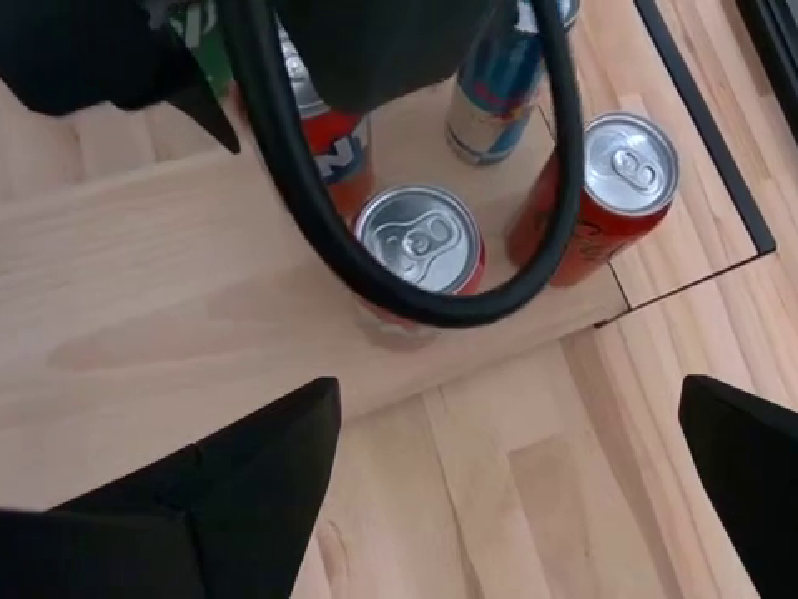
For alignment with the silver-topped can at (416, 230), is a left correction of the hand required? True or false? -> true
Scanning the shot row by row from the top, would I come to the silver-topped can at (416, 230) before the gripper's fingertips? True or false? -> true
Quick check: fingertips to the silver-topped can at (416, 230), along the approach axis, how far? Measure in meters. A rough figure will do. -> 0.14
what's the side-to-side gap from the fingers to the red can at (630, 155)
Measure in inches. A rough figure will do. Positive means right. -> 3
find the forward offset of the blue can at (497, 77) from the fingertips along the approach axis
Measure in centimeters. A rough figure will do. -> 22
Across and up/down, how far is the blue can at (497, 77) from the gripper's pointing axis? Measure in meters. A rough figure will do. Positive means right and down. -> 0.01, -0.07
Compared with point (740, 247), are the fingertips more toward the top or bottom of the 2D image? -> bottom
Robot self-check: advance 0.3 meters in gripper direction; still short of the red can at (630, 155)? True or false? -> false
